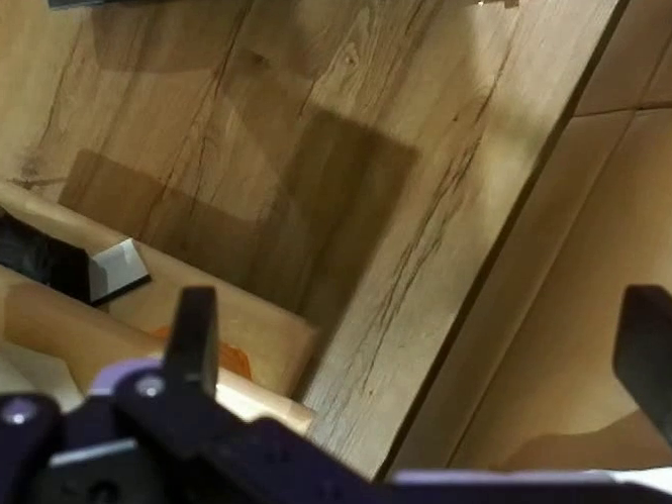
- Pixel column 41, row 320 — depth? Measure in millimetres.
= 620
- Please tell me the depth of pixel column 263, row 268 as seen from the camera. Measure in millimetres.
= 1133
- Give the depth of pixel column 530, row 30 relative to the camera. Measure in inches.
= 42.7
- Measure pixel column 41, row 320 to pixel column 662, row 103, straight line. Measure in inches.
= 22.1
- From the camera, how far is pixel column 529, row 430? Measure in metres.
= 0.653
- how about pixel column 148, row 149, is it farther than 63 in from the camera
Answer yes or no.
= no
